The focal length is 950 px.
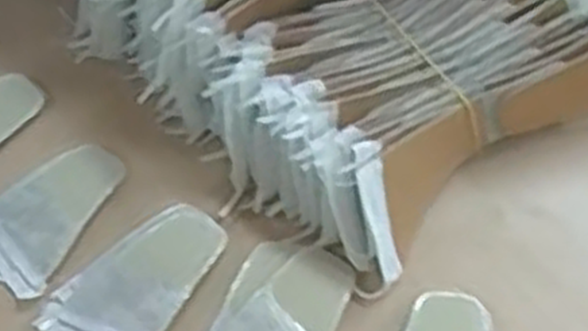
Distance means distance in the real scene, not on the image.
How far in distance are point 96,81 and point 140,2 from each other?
0.068 metres

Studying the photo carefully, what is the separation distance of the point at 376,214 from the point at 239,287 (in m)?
0.079

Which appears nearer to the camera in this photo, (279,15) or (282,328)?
(282,328)

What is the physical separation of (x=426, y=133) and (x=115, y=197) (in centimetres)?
17.2

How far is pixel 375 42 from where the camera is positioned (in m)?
0.522

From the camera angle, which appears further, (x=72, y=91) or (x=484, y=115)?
(x=72, y=91)

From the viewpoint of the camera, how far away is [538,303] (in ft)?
1.552

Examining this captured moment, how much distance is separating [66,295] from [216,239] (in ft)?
0.269

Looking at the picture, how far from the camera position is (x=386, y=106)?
49.6 centimetres

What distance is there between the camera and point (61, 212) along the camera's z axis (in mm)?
513

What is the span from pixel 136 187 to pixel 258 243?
0.260ft

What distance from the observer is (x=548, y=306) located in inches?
18.61

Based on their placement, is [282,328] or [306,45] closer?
[282,328]

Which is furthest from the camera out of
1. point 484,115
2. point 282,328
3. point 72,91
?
point 72,91

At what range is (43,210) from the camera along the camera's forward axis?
0.513 metres

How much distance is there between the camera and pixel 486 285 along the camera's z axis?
0.476 m

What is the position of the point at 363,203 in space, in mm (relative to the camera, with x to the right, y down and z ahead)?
(34, 18, 462)

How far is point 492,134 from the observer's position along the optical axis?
51.6 cm

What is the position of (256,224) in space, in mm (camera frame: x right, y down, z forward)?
(-20, 32, 510)

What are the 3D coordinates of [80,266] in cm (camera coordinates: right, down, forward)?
(-11.2, 5.3, 49.4)

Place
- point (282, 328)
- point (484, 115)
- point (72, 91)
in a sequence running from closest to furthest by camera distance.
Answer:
1. point (282, 328)
2. point (484, 115)
3. point (72, 91)

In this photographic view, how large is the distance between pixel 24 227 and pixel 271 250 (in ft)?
0.440

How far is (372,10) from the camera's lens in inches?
21.14
